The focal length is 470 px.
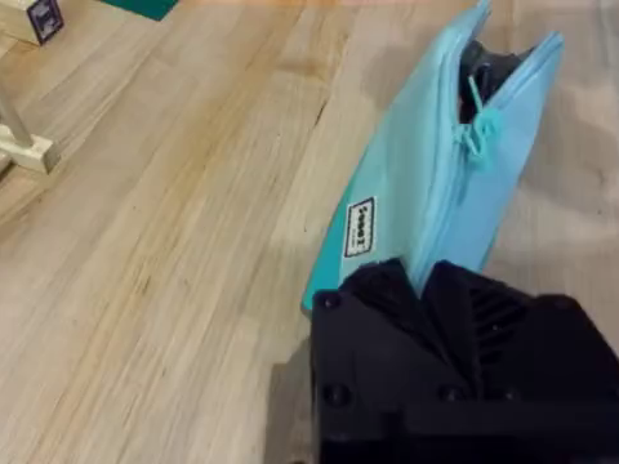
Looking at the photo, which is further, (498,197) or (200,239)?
(200,239)

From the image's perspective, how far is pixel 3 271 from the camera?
0.250 meters

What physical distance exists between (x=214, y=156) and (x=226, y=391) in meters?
0.152

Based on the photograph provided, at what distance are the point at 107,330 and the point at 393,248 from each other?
15.2 centimetres

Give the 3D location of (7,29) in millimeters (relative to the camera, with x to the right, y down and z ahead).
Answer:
(-219, -147, 339)

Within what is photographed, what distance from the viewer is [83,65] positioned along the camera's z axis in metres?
0.339

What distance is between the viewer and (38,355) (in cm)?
23.1

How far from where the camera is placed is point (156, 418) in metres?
0.223

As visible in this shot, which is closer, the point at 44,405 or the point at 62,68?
the point at 44,405

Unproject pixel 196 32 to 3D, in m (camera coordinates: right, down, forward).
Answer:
(-0.090, -0.158, 0.374)

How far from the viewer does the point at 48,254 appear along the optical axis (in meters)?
0.259

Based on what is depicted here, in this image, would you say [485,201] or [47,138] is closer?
[485,201]

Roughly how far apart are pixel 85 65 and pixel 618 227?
0.392m

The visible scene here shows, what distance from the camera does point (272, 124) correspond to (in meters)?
0.332

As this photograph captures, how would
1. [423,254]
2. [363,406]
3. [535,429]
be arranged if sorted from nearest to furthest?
[535,429] < [363,406] < [423,254]

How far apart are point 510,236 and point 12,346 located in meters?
0.294

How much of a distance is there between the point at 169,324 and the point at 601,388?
0.652 ft

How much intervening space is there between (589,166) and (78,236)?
13.96 inches

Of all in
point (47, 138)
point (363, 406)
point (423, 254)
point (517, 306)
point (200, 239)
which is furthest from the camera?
point (47, 138)

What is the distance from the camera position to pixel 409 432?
0.281 feet

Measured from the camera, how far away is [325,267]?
0.250 metres

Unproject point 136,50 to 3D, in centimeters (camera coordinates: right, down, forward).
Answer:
(-13.1, -13.7, 35.4)

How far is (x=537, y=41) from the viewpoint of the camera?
0.428 meters
